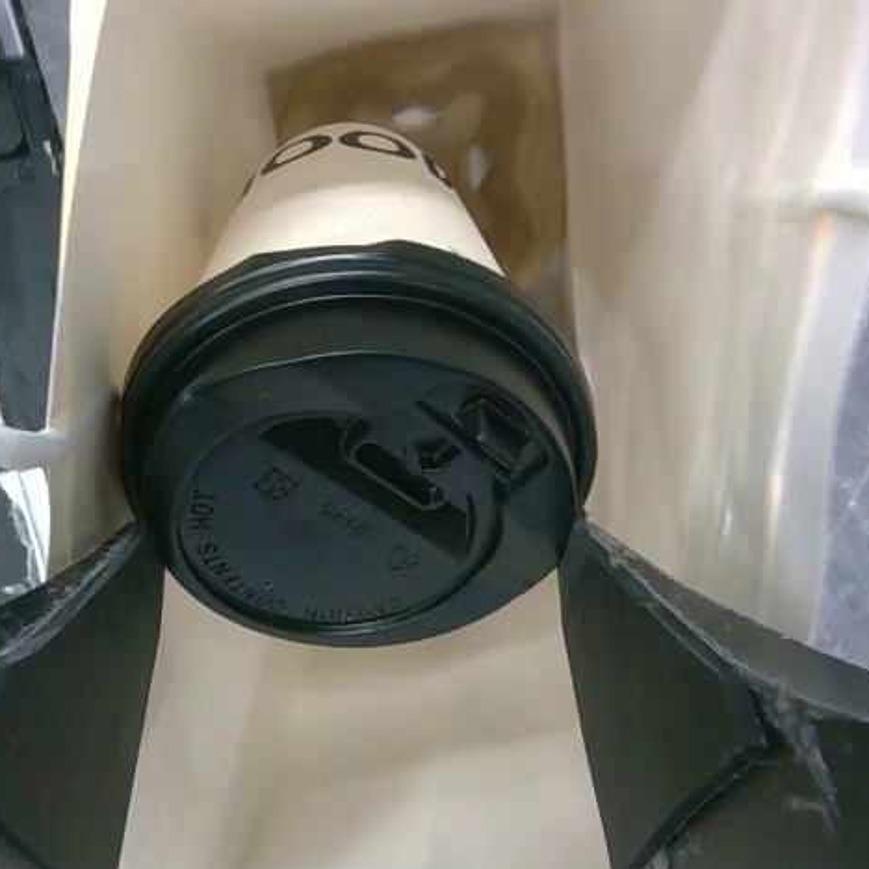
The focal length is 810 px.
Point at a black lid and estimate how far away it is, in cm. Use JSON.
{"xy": [357, 422], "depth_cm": 12.9}
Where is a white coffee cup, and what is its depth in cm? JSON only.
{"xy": [298, 214], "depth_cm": 14.9}
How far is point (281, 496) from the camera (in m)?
0.134
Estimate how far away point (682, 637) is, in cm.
9.2
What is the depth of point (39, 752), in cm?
8.9
